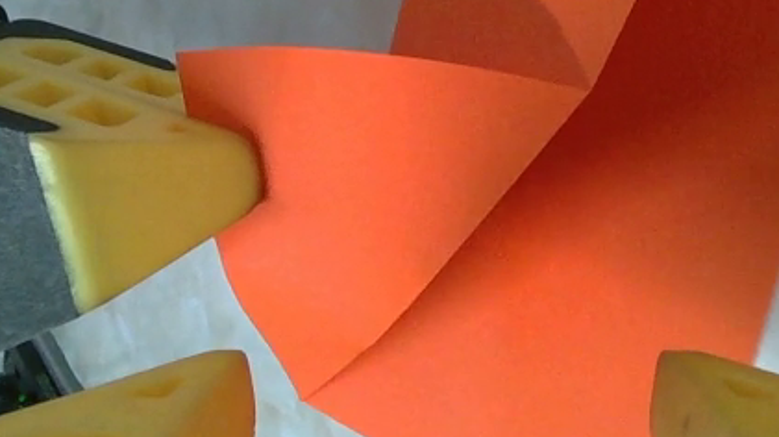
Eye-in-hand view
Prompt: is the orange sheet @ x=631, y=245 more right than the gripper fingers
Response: yes

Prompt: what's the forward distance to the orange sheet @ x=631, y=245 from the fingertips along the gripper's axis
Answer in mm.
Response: 39 mm

